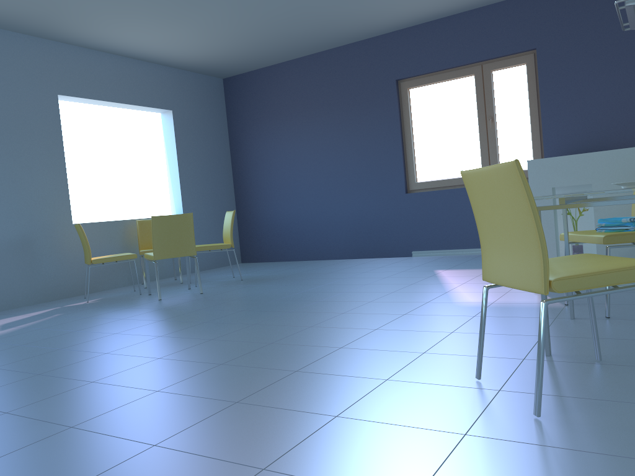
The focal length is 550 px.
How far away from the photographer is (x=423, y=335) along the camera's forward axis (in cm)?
252

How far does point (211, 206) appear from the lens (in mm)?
7082

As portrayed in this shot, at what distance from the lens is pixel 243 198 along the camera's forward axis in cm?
739

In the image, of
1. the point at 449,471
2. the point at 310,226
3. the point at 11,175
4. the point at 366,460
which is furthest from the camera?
the point at 310,226

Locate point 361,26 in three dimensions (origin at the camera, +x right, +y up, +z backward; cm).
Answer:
(47, 223, -580)

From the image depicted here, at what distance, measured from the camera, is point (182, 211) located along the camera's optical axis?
6654 millimetres

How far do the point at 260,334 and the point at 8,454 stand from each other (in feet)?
4.68

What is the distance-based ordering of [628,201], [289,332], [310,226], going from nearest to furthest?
1. [628,201]
2. [289,332]
3. [310,226]

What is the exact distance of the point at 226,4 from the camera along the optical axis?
4.85 m

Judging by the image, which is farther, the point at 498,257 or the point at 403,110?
the point at 403,110

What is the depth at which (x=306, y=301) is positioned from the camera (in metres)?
3.79

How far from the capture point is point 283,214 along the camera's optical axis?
23.2 feet

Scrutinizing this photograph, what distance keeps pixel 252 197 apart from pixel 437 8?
327cm

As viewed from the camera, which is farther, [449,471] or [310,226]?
[310,226]

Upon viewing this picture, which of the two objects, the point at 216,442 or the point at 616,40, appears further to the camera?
the point at 616,40

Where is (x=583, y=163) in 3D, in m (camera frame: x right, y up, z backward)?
(1.54, 0.43, -3.19)

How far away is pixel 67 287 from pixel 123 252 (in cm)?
73

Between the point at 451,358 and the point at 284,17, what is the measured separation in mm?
4180

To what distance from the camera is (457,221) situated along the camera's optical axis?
586 cm

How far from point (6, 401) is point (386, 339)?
1.56m

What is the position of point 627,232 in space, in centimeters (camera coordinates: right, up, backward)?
(142, 2, -252)

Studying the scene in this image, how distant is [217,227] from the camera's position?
7159 millimetres

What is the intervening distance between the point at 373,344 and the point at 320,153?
450 centimetres
